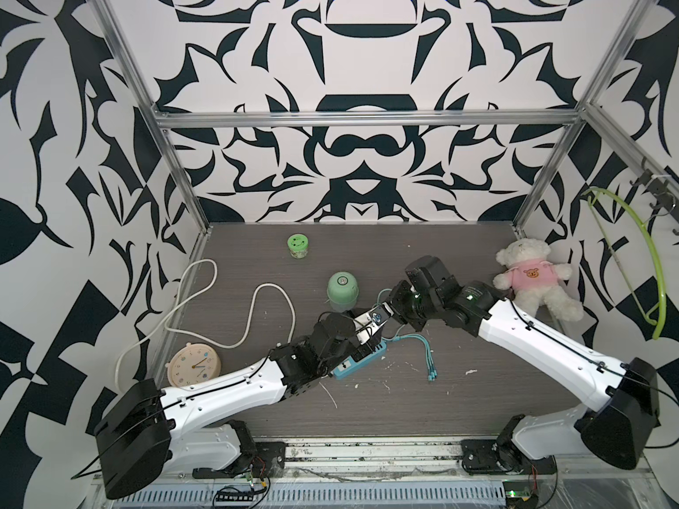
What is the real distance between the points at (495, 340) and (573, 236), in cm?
66.9
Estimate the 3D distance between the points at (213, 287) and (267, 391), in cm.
59.6
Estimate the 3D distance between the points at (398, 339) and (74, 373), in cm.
74.1
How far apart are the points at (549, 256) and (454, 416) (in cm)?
58.9
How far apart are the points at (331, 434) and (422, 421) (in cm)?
22.2
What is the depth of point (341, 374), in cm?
85.2
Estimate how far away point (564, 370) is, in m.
0.451
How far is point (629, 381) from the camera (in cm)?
45.0
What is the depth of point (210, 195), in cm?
114.2
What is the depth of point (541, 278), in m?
0.973
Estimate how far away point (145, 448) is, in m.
0.400
